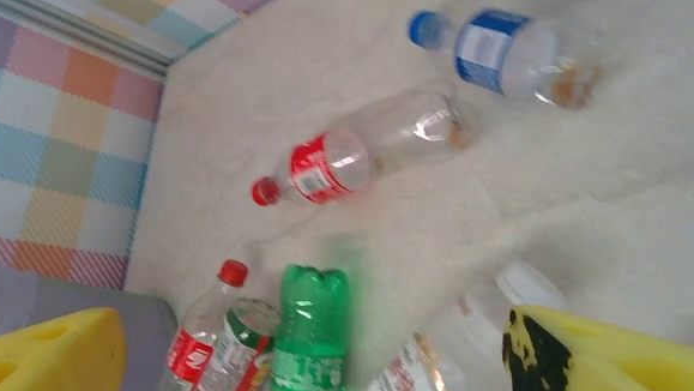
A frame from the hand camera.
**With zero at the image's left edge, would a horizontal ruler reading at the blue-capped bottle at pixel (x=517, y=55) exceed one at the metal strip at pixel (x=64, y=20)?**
Yes.

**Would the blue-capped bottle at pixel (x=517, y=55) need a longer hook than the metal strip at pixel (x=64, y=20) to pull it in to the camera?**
No.

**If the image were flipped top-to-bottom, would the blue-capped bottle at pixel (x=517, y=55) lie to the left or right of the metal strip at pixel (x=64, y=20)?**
Right.

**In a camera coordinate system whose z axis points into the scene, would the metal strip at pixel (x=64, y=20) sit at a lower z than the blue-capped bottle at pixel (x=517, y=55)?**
No.

